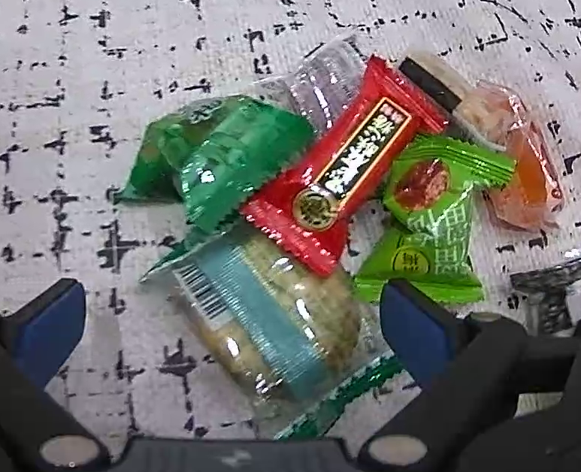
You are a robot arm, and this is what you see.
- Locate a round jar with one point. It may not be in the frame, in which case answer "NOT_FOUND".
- NOT_FOUND
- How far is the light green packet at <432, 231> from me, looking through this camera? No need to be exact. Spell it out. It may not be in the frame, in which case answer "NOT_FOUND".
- seventeen centimetres
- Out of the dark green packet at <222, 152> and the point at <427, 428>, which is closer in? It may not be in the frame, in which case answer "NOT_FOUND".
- the point at <427, 428>
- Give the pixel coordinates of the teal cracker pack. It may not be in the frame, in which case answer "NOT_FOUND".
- <278, 321>
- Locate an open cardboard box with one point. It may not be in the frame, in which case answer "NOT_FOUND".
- NOT_FOUND
